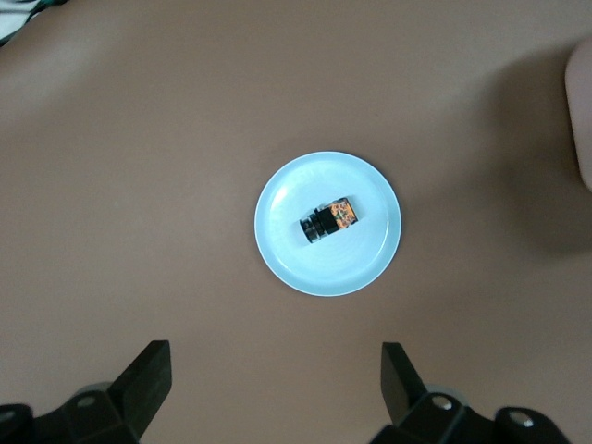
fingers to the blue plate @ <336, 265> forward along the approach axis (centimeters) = 31
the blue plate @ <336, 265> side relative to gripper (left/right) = right
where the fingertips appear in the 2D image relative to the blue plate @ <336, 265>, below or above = below
